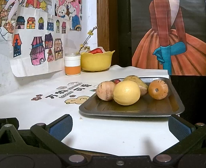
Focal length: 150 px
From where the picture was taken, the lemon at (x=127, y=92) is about 30.4 cm away.
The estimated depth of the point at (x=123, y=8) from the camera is 101.5 cm.
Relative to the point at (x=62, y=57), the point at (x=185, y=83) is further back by 30.0 cm.
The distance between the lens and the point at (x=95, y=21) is 90.1 cm.
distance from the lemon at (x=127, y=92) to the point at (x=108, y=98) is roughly 5.8 cm
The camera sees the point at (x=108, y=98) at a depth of 34.8 cm.
